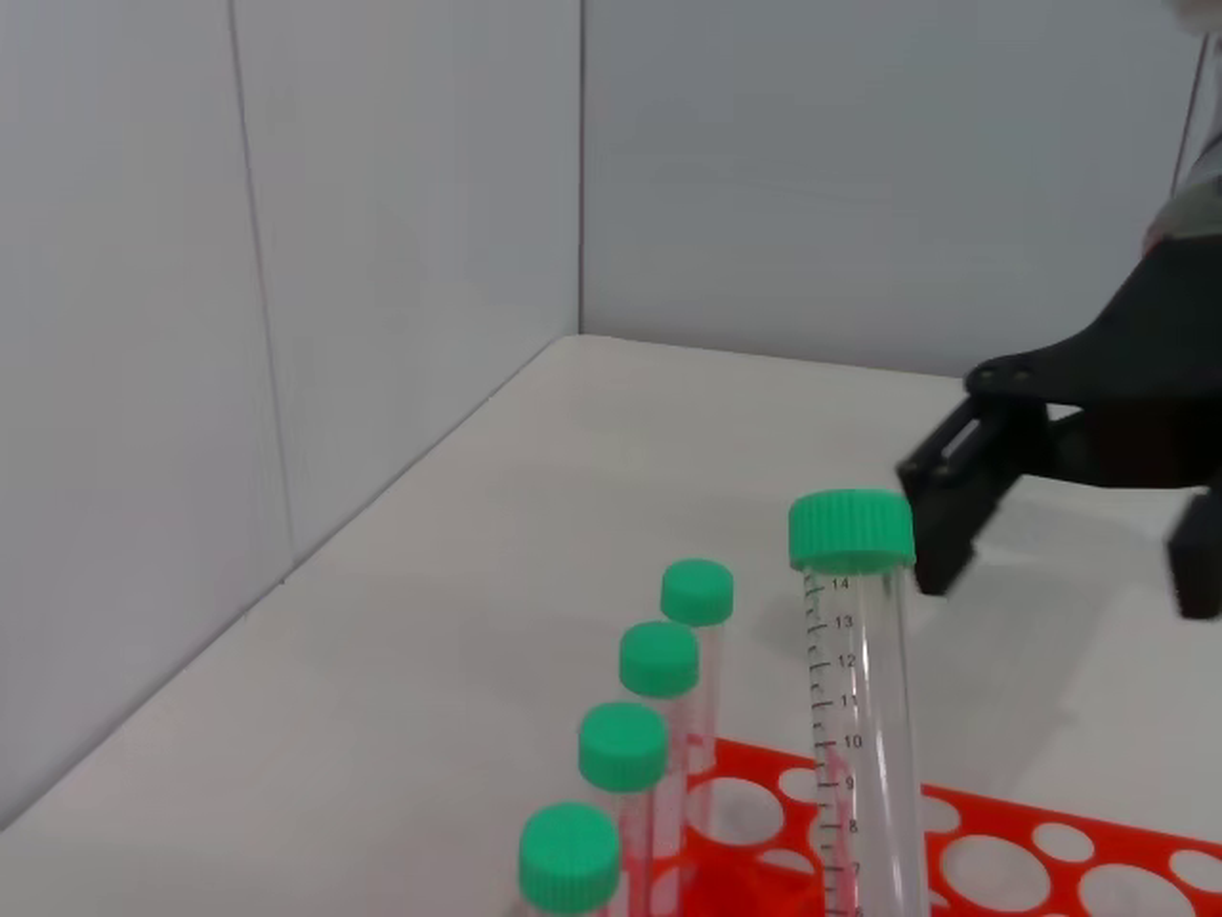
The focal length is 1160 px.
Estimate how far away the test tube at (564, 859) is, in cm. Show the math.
Physical size ~ 2.0 cm
Endpoints: (520, 859), (619, 859)
Size in pixels = 619 - 520 = 99 px
Depth = focal length * physical size / size in pixels = 1160 * 2.0 / 99 = 23.4 cm
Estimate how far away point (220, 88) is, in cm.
42.9
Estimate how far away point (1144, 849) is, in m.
0.326
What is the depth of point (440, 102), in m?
0.591
